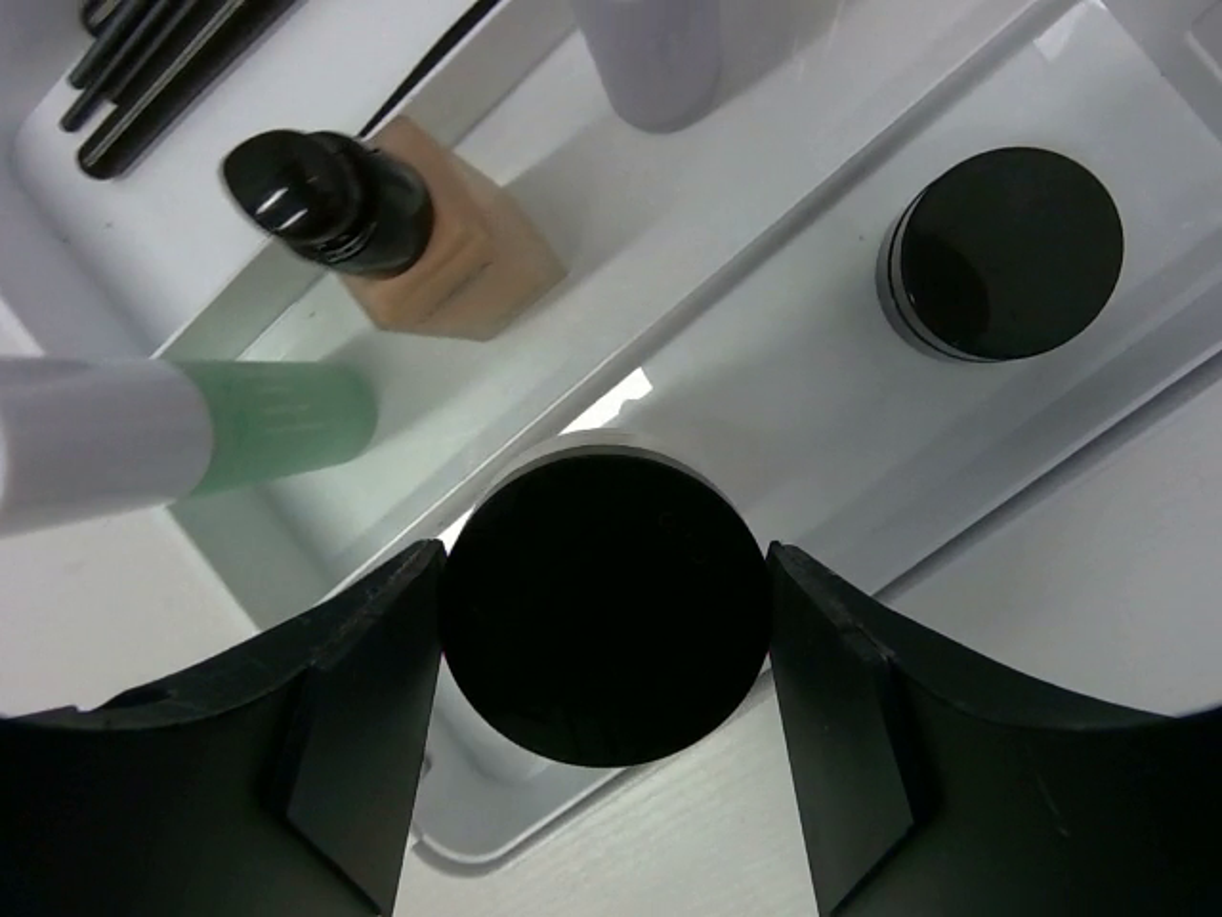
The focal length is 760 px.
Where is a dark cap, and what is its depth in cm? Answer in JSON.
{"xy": [411, 226], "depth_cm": 13.6}
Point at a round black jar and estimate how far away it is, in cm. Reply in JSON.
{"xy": [608, 608], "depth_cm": 13.4}
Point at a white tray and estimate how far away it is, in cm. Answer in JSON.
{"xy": [764, 268], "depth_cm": 19.9}
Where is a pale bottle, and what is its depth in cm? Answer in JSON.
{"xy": [659, 48], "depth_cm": 15.1}
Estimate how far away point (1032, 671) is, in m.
0.20
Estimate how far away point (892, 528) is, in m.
0.20
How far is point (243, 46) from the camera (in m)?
0.21
